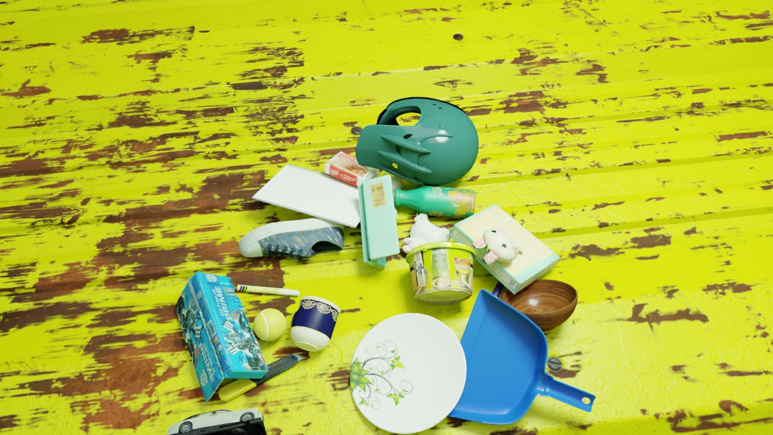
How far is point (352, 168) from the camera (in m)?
1.319
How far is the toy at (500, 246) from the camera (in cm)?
113.4
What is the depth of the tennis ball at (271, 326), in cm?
111.6
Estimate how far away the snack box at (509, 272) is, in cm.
119.9
